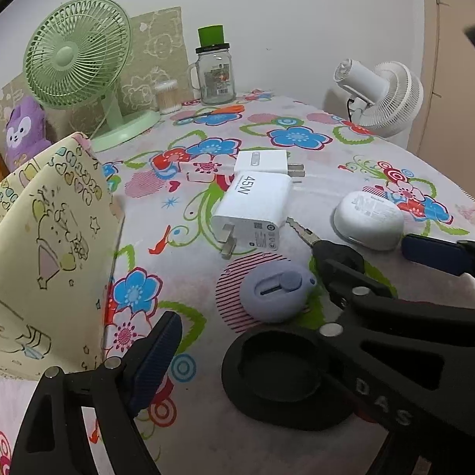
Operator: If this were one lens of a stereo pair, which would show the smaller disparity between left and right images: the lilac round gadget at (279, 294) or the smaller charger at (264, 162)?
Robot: The smaller charger
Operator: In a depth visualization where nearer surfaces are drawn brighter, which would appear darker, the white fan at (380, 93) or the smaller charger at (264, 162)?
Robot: The white fan
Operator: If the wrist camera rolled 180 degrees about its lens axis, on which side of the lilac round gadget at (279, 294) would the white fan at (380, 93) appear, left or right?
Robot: Left
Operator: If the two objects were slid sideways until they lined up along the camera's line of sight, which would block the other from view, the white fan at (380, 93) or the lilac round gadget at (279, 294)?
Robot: The lilac round gadget
